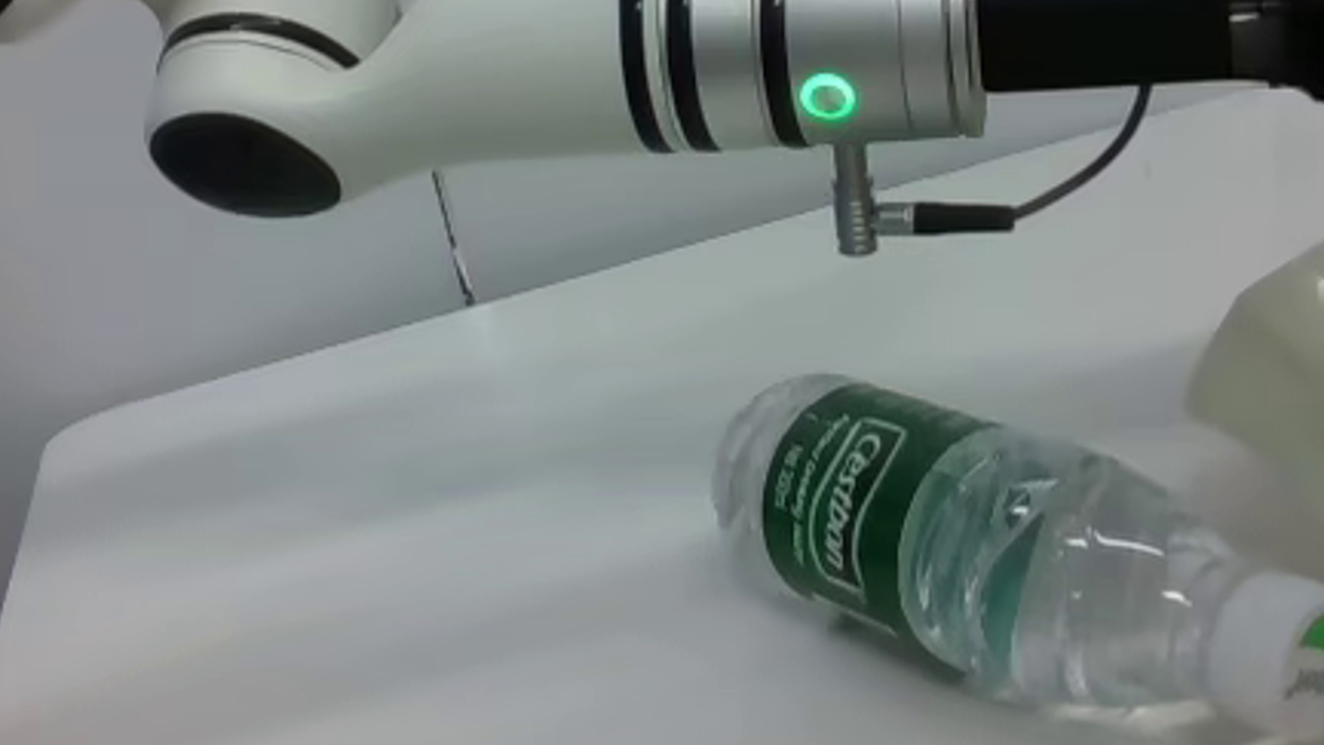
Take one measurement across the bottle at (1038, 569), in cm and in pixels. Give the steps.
True span ≈ 6.2 cm
Endpoints: (1001, 697), (1074, 447)
Span in pixels = √((1074 - 1001)² + (697 - 447)²) = 260 px
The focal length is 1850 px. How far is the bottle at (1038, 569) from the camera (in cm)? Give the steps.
Depth = focal length · true span / span in pixels = 1850 · 6.2 / 260 = 44.1 cm
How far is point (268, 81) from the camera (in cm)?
49.0
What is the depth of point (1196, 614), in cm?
40.2
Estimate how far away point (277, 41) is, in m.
0.495
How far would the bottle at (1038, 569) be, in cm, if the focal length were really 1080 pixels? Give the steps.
Depth = focal length · true span / span in pixels = 1080 · 6.2 / 260 = 25.8 cm
